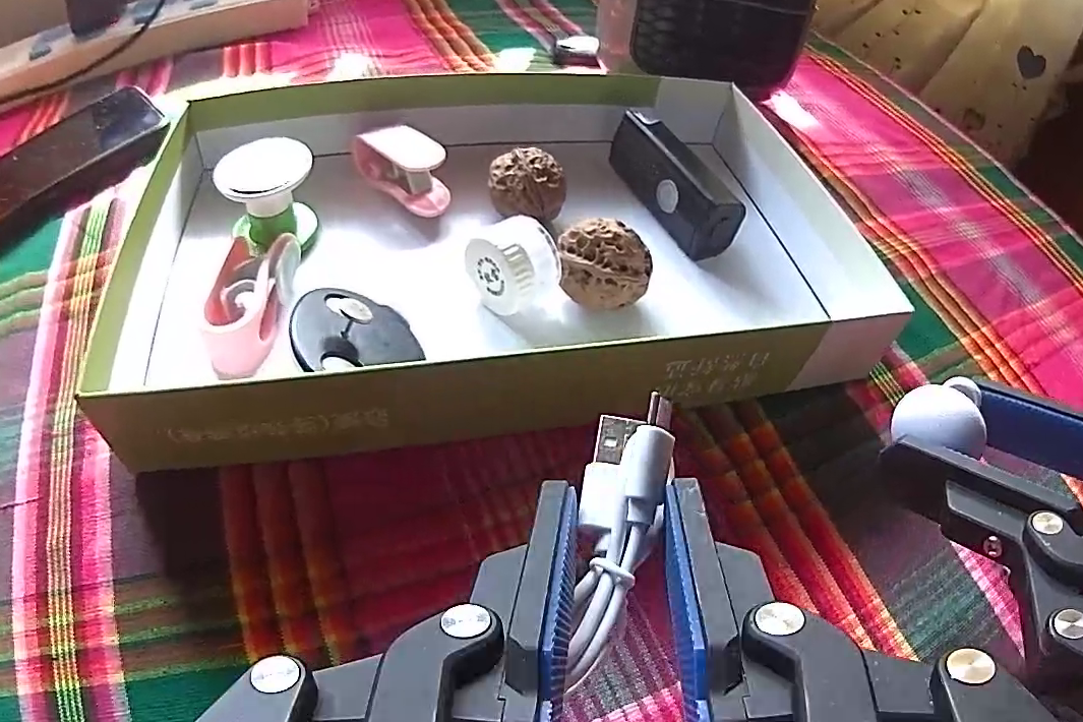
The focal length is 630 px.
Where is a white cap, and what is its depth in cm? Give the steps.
Location: (512, 260)
Edges: (493, 224), (532, 299)
Apparent size = sqrt((532 - 493)**2 + (299 - 224)**2) = 85 px
True size ~ 2.5 cm
Depth = focal length * true size / apparent size = 630 * 2.5 / 85 = 18.5 cm
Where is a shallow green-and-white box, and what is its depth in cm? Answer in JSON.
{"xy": [799, 302], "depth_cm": 23.0}
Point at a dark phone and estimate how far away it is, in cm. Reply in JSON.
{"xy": [110, 136], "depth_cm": 21.1}
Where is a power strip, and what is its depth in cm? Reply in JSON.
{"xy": [262, 3], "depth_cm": 30.5}
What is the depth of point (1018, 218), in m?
0.338
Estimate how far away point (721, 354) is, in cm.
16.7
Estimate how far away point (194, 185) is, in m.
0.204
